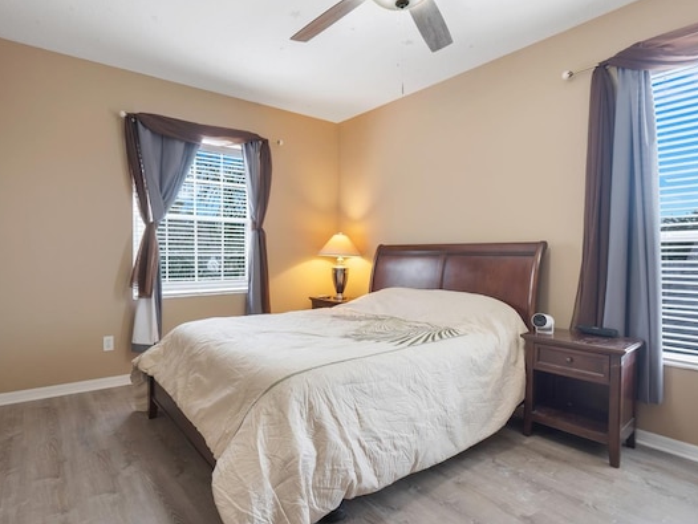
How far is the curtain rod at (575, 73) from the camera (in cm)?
279.5
